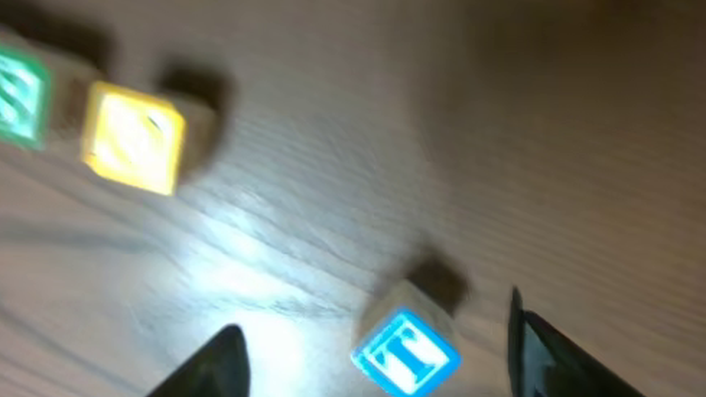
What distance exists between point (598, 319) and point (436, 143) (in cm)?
10.4

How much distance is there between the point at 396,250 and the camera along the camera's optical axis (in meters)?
0.197

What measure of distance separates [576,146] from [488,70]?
4.6 centimetres

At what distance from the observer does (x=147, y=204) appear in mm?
202

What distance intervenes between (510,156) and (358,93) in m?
0.065

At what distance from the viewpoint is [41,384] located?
22.8 cm

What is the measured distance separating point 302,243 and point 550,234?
10.3 cm

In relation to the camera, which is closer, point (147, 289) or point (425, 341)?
point (425, 341)

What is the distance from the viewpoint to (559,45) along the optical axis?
0.173 meters

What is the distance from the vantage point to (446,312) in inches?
7.97

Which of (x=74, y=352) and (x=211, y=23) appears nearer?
(x=211, y=23)

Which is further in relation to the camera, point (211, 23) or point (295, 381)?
point (295, 381)

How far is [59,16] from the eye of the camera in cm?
18.6

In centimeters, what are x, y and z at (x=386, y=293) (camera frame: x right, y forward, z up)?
(1.5, 20.3, -4.1)

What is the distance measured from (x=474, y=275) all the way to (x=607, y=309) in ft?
0.193

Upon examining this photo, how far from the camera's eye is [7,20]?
0.617ft

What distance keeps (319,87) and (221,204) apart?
0.211ft

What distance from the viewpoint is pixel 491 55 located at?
0.577 feet

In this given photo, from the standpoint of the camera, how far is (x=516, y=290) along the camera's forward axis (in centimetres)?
19.7

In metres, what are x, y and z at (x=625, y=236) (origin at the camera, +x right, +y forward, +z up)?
(0.112, 0.188, -0.015)

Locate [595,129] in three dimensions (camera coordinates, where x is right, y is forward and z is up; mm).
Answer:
(95, 179, 27)
